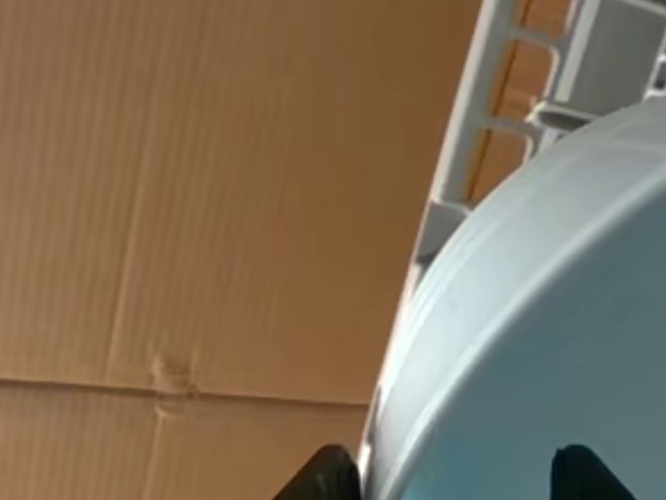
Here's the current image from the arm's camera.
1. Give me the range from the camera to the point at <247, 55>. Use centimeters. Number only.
47.1
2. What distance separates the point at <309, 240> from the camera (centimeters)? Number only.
52.7
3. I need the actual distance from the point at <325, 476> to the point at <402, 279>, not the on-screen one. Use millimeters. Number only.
469
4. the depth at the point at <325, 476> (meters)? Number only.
0.086
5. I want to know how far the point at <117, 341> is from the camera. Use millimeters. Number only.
528
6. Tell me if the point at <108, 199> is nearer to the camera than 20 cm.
No.
